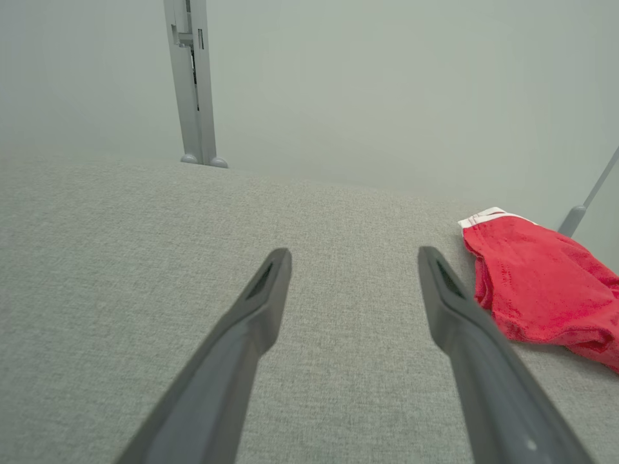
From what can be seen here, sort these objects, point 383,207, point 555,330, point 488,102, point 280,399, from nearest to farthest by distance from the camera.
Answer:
point 280,399
point 555,330
point 383,207
point 488,102

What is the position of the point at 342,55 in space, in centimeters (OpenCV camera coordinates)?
(6.7, -35.8, 63.8)

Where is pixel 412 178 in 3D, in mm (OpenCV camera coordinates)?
(258, -134, 777)

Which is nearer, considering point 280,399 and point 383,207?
point 280,399

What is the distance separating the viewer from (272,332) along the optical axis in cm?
8.7

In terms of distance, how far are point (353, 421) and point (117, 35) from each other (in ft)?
2.63

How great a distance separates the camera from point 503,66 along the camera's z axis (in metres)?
0.62

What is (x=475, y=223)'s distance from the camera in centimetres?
32.3

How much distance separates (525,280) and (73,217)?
0.39 m

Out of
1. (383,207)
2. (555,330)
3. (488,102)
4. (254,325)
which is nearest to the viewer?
(254,325)

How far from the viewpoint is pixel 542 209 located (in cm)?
80.3

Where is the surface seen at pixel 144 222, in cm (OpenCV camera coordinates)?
(-15.1, -0.9, 30.6)

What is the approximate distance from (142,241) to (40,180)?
0.17 meters

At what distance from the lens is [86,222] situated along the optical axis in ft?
0.97

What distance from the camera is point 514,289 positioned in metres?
0.23

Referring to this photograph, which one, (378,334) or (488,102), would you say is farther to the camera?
(488,102)

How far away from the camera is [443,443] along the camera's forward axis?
17.2 cm

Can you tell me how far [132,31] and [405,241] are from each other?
685mm

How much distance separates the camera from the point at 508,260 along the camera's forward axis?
0.25m

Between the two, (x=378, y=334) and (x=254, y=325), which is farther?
(x=378, y=334)

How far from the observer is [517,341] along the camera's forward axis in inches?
9.17

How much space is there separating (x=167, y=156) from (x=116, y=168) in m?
0.41

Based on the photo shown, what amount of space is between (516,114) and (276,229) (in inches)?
26.41
